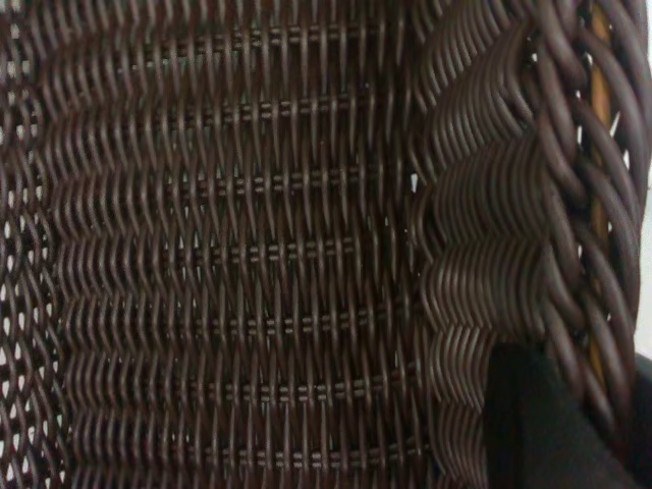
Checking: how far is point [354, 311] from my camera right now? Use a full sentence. Point [354, 311] appears at a camera distance of 22.0 centimeters.
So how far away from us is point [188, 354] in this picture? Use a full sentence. In this image, the depth of point [188, 354] is roughly 23.8 centimeters.
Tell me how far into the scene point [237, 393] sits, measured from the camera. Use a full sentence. The camera is separated from point [237, 393] by 23.2 centimeters.
